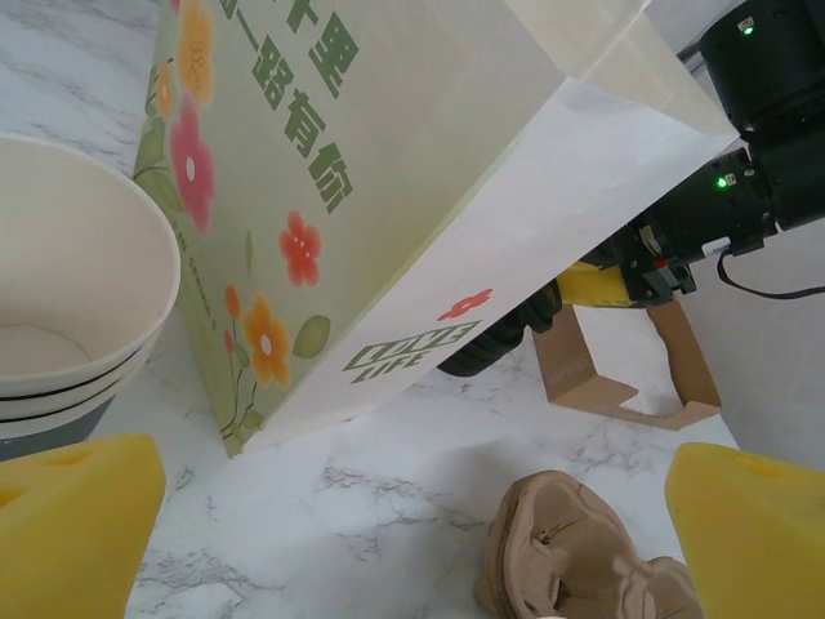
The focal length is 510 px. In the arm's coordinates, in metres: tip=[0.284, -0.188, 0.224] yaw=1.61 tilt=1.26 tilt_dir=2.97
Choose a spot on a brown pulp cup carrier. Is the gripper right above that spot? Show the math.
Brown pulp cup carrier: pixel (562, 560)
Spot straight below the gripper: (171, 605)
Gap right in the picture ≈ 0.246 m
Gap up in the picture ≈ 0.048 m
Picture right, in the arm's axes = (cos(yaw), sin(yaw)) = (cos(1.61), sin(1.61)) = (-0.039, 0.999)
Picture up, in the arm's axes = (-sin(yaw), cos(yaw)) = (-0.999, -0.039)
Move = gap right × picture right + gap up × picture up = 0.246 × (-0.039, 0.999) + 0.048 × (-0.999, -0.039) = (-0.058, 0.244) m
Goal = tip + move = (0.284, -0.188) + (-0.058, 0.244) = (0.226, 0.056) m
Distance to move = √((-0.058)² + 0.244²) = 0.251 m
Lined up (within 0.02 m)? 0.251 ≥ 0.02, so no
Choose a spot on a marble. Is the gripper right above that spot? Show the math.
Marble: pixel (359, 519)
Spot straight below the gripper: (171, 605)
Gap right in the picture ≈ 0.094 m
Gap up in the picture ≈ 0.055 m
Picture right, in the arm's axes = (cos(yaw), sin(yaw)) = (cos(1.61), sin(1.61)) = (-0.039, 0.999)
Picture up, in the arm's axes = (-sin(yaw), cos(yaw)) = (-0.999, -0.039)
Move = gap right × picture right + gap up × picture up = 0.094 × (-0.039, 0.999) + 0.055 × (-0.999, -0.039) = (-0.059, 0.092) m
Goal = tip + move = (0.284, -0.188) + (-0.059, 0.092) = (0.225, -0.096) m
Distance to move = √((-0.059)² + 0.092²) = 0.109 m
Lined up (within 0.02 m)? 0.109 ≥ 0.02, so no
